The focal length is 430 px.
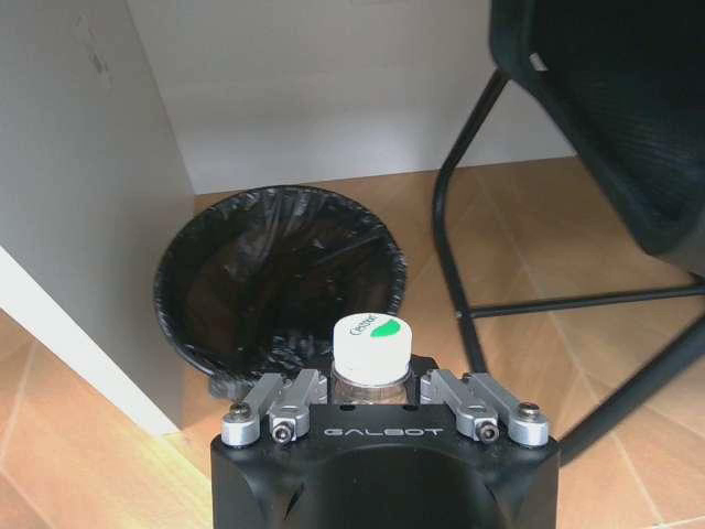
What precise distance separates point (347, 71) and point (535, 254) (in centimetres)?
51.2

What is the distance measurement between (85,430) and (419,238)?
0.68m

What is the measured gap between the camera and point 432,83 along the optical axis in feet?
2.72

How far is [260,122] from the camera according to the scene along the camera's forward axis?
843 mm

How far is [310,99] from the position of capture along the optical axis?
32.22 inches

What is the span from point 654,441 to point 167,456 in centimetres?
74.9

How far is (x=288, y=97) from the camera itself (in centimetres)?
80.6

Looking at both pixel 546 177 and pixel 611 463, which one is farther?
pixel 546 177

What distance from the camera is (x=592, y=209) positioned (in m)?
0.94

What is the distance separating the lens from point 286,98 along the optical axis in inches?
31.79

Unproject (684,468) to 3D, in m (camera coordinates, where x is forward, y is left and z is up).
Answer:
(0.635, -0.498, -0.298)

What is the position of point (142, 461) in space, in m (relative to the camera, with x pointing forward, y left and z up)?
(0.651, 0.312, -0.295)

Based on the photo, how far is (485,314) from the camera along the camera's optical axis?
0.78m

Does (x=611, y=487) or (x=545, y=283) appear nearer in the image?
(x=611, y=487)

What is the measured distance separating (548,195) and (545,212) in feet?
0.17

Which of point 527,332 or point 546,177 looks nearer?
point 527,332

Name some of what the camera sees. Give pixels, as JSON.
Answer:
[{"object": "black-lined bin", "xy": [277, 281]}, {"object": "white-capped bottle", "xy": [373, 351]}, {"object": "black chair", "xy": [595, 154]}]

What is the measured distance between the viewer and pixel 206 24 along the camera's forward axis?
0.69m
